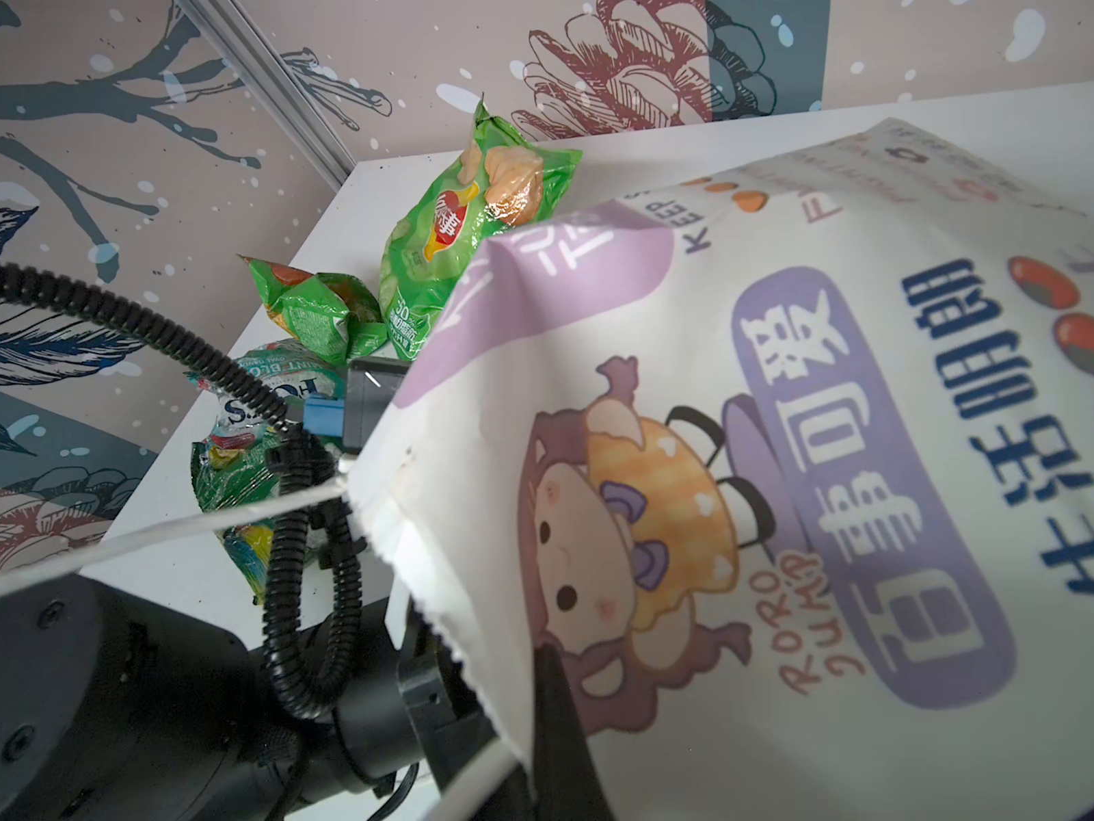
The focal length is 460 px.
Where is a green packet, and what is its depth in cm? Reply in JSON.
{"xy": [507, 180], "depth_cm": 32.4}
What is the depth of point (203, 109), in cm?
57.4
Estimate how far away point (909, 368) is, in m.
0.111
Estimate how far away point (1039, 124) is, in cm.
29.1
